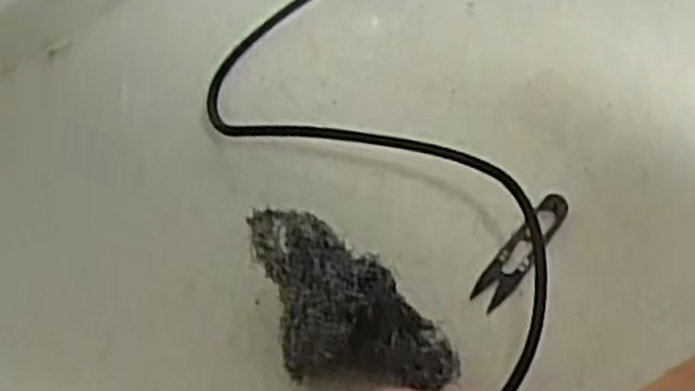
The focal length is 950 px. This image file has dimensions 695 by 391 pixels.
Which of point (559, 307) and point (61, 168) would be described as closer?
point (559, 307)

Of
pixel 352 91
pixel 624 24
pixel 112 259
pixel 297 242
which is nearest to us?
pixel 297 242

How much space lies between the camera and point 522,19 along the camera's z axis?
27.81 inches

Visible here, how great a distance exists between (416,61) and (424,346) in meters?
0.24

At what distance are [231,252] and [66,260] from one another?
96 mm

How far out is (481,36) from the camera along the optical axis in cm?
69.6

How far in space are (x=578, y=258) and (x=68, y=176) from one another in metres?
0.32

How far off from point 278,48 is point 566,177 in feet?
0.70

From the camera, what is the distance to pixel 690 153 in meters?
0.66

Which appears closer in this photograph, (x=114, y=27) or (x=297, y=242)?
(x=297, y=242)

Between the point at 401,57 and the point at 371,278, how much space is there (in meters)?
0.23

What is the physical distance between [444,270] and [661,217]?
6.21 inches

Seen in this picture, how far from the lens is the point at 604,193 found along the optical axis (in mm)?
618

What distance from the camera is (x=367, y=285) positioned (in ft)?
1.61

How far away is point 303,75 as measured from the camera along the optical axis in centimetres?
64.9

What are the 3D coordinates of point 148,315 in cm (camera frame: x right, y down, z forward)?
(-11.0, 6.6, 53.0)

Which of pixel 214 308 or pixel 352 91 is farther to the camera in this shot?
pixel 352 91

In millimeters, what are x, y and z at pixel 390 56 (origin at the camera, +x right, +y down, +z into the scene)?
(31, -99, 675)

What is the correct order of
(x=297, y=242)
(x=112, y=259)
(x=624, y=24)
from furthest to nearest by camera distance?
(x=624, y=24) > (x=112, y=259) > (x=297, y=242)

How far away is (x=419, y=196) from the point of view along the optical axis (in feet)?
1.97

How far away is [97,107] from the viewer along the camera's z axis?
634 millimetres

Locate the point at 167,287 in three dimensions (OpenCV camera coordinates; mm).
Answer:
(-102, 52, 545)

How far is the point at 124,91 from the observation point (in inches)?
25.58
